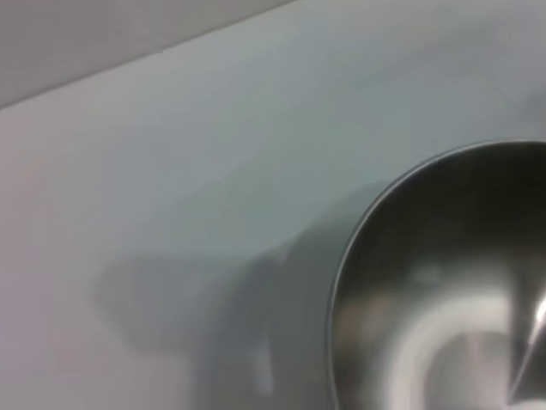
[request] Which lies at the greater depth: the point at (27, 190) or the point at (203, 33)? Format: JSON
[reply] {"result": "point at (203, 33)"}
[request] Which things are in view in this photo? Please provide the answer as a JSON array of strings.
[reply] ["metal bowl", "white surface"]
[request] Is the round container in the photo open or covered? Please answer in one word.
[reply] Open
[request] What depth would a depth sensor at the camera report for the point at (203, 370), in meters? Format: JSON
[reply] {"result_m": 0.273}
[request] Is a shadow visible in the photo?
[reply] Yes, a shadow is visible on the pale surface.
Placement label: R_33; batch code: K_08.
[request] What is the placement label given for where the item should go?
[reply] The placement label is R_33.
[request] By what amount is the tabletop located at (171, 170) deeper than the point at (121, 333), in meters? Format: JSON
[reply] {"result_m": 0.054}
